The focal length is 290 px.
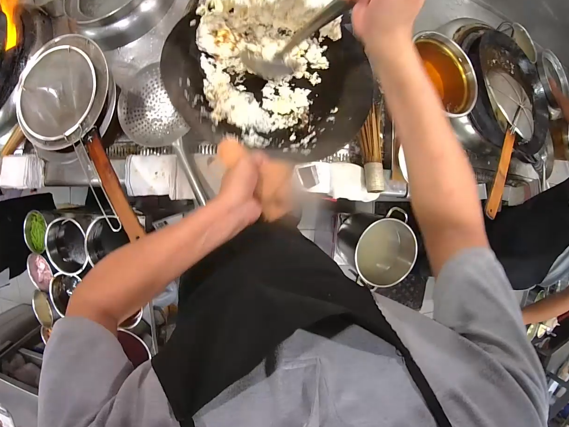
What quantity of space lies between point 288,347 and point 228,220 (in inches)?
7.44

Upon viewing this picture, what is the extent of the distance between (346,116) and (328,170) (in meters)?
0.209

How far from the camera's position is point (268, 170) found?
1.411 feet

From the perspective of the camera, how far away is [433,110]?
25.6 centimetres

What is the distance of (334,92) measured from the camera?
2.043 ft

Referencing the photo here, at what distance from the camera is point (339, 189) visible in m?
0.770

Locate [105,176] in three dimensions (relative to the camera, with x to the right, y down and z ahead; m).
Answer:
(-0.387, -0.080, 0.532)

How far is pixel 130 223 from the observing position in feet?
1.684

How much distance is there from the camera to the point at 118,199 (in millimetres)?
520

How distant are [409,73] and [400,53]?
0.074 feet

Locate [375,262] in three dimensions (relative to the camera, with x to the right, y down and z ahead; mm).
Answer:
(371, 200, 1120)

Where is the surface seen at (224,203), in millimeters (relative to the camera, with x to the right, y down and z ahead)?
(-76, -13, 361)

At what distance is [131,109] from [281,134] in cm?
43.8

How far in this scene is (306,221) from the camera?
1542 mm

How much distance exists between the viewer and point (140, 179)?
686 millimetres

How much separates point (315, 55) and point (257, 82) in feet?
0.529

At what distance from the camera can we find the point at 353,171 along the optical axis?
76.4cm

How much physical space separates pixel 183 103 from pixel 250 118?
0.490ft
